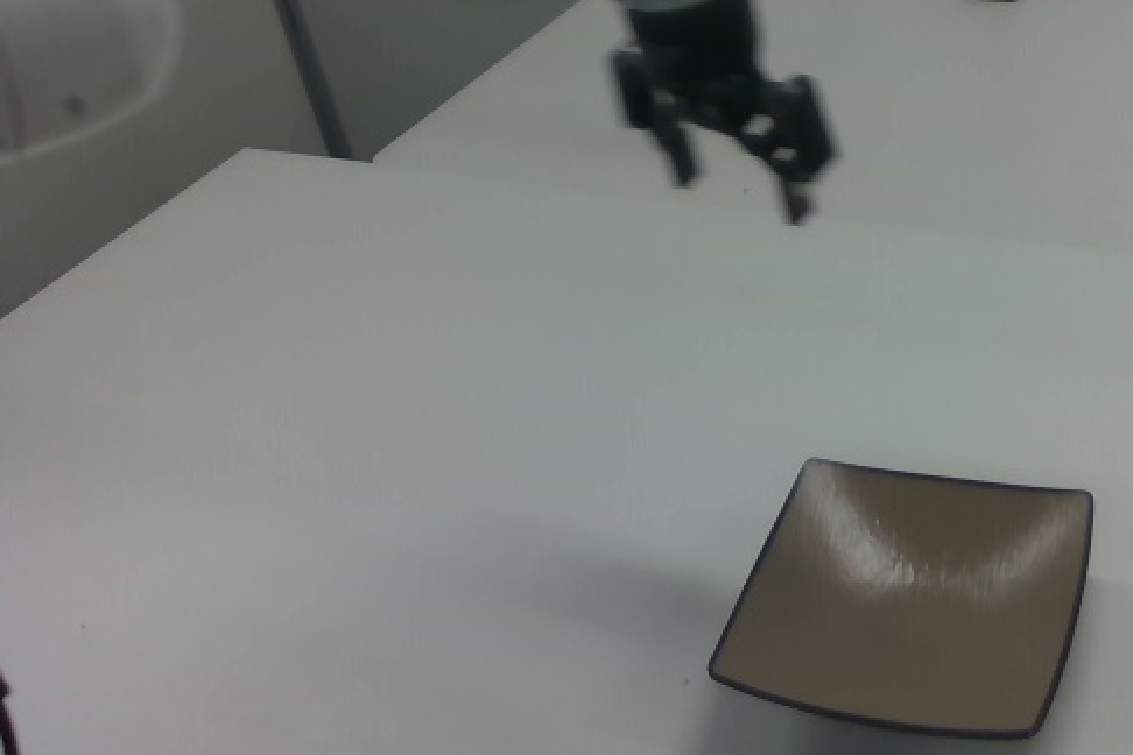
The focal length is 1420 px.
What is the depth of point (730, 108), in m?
0.829
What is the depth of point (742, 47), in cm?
79.7
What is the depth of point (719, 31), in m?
0.782
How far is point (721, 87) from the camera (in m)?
0.822
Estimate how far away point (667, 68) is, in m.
0.799
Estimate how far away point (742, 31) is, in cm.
79.2
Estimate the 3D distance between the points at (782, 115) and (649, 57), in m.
0.082
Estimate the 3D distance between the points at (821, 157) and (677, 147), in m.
0.117
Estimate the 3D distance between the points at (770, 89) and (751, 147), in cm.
4.1
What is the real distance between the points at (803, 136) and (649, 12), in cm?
11.2
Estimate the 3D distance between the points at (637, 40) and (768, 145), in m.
0.100
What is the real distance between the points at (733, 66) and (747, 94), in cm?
2.1
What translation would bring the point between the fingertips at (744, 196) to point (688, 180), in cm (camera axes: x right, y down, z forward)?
-3.6, -1.2, 2.3
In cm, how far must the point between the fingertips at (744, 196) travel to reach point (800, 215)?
5.3
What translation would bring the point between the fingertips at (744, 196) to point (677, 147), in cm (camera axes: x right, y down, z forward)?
-4.3, -3.2, 0.4
